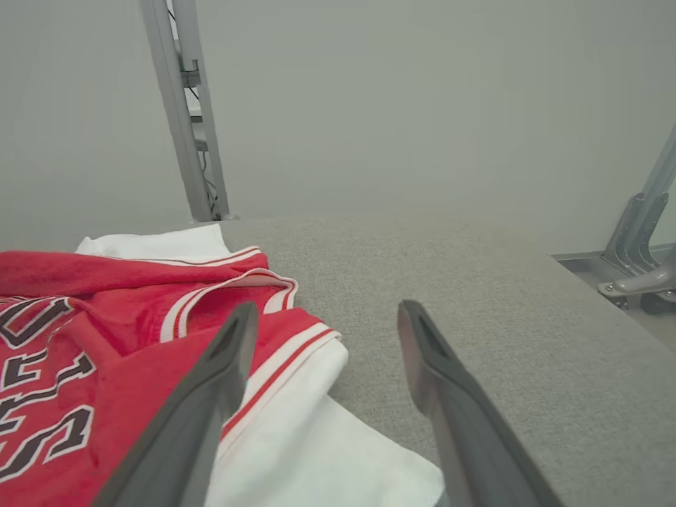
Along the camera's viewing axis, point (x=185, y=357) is 5.9 inches out.
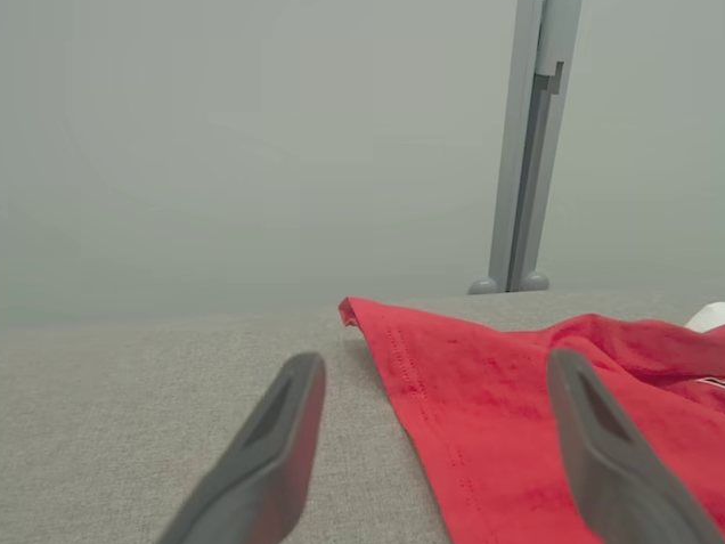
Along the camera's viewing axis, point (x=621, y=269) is 28.8 inches out.
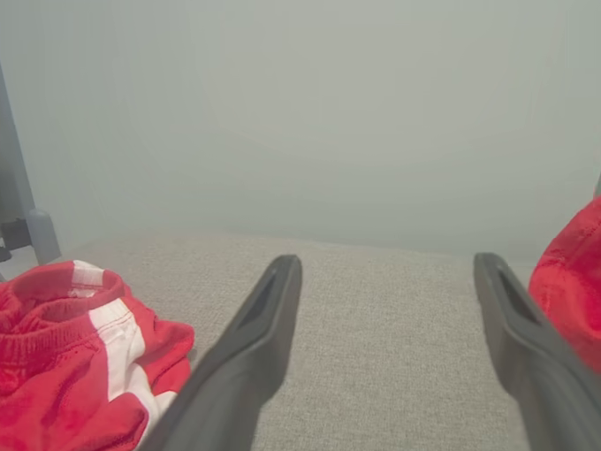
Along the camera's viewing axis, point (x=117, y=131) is 29.2 inches out.
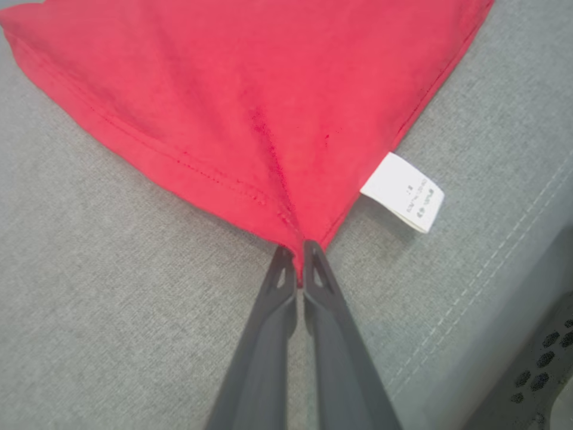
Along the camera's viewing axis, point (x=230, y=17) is 7.5 inches out.
